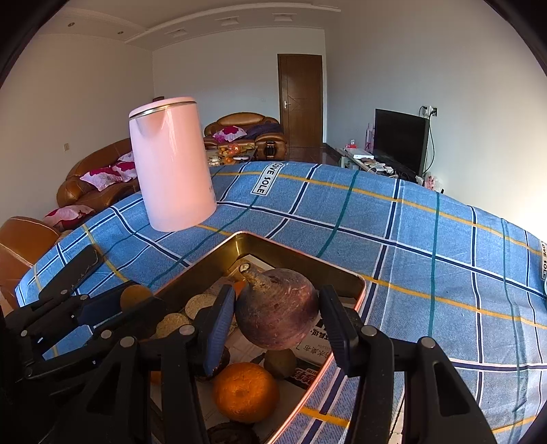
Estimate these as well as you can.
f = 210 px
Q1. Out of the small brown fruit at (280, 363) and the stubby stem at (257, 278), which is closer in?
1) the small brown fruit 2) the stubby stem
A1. 2) the stubby stem

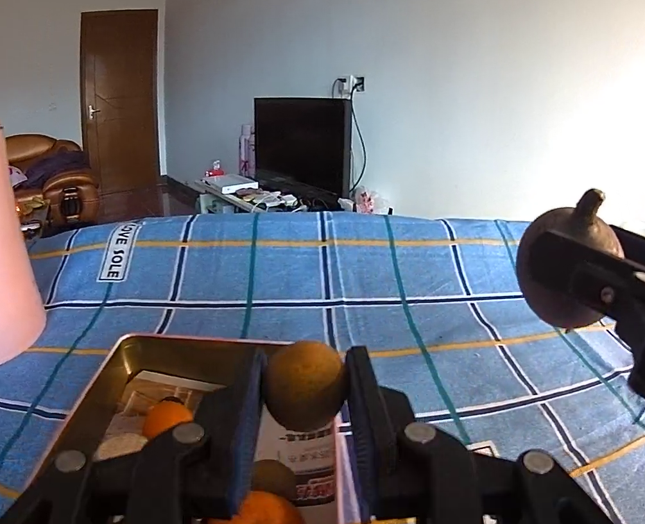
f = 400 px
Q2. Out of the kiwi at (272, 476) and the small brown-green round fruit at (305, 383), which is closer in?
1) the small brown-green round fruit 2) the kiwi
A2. 1) the small brown-green round fruit

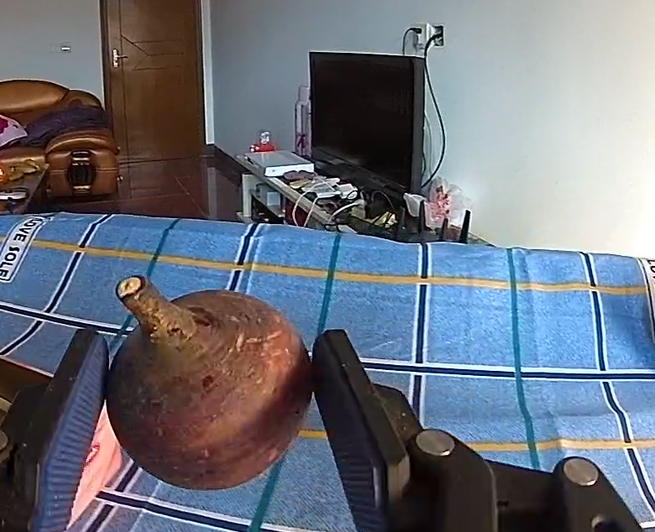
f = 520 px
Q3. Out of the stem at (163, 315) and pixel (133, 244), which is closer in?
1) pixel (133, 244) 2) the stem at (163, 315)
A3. 2) the stem at (163, 315)

